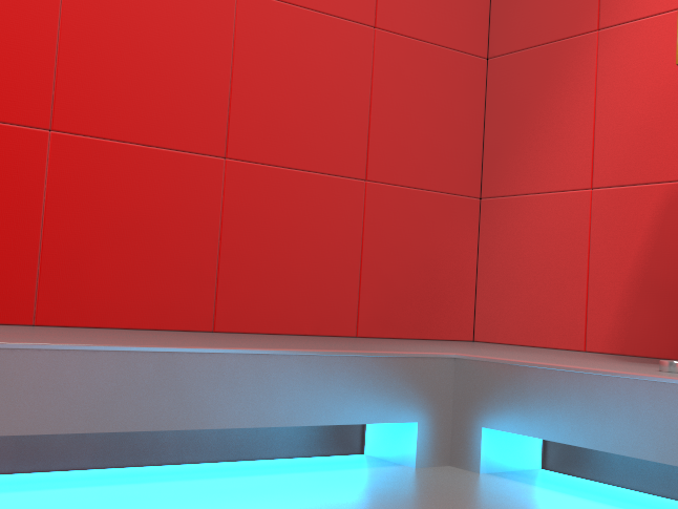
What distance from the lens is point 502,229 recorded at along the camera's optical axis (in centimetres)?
315

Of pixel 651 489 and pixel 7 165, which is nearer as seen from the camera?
pixel 651 489

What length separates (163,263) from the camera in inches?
102

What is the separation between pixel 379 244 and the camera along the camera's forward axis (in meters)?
3.00

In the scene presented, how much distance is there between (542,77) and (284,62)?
870 mm

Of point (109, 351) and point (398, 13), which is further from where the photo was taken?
point (398, 13)

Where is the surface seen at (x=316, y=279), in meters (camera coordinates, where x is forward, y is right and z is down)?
(2.86, -0.07, 0.08)

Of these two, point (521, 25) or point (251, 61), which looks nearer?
point (251, 61)

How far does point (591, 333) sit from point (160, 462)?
1.44 meters

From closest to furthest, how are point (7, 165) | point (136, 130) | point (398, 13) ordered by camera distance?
point (7, 165) < point (136, 130) < point (398, 13)

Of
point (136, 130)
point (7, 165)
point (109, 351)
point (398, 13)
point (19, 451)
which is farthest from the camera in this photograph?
point (398, 13)

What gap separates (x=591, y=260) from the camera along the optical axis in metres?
2.82

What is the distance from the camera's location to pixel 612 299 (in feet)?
8.98

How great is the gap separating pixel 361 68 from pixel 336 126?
217 mm

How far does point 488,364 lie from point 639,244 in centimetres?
89

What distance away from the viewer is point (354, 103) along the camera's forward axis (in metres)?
2.95

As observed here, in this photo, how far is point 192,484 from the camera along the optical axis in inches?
68.7

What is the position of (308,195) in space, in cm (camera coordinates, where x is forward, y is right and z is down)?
(285, -9, -18)

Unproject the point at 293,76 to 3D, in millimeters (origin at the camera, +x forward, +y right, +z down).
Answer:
(2822, -138, -541)

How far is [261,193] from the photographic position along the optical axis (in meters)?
2.76

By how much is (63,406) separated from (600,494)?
3.43 feet

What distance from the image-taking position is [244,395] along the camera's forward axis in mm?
1812

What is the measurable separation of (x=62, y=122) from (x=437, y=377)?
46.1 inches
